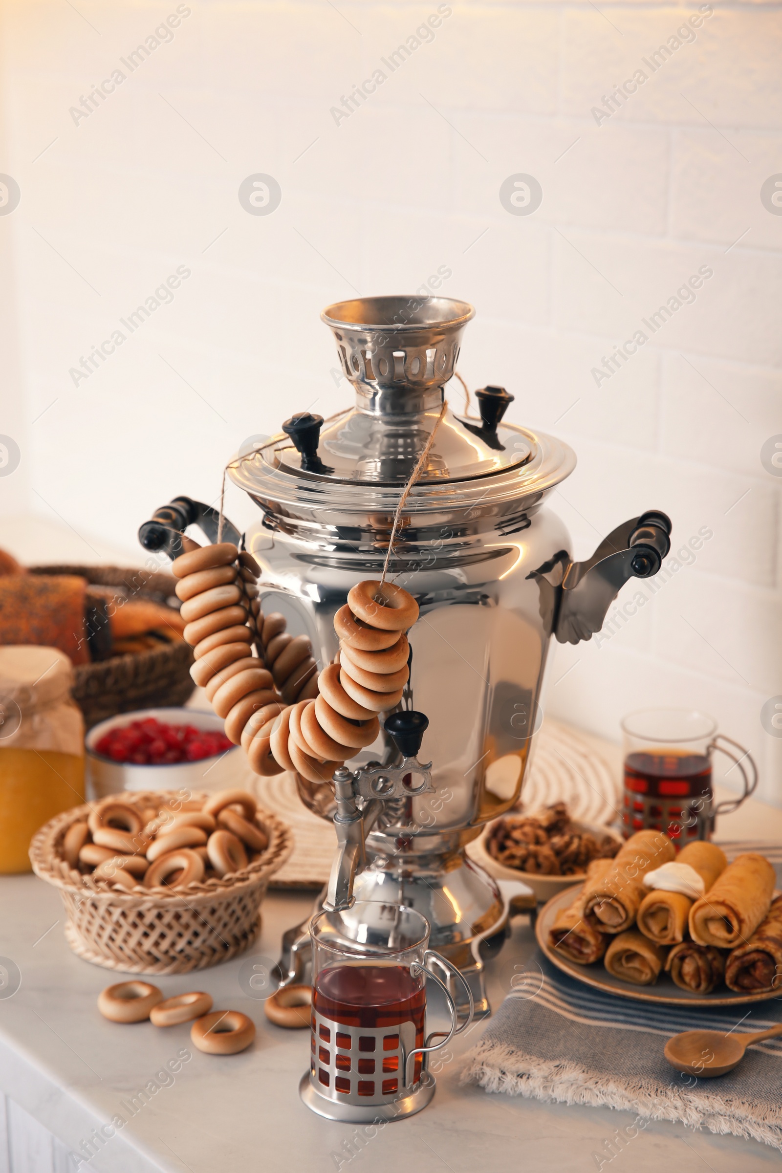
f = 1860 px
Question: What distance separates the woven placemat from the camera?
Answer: around 1.63 m

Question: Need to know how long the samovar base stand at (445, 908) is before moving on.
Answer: around 0.18 m

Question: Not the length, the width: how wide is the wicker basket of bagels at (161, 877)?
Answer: around 0.18 m

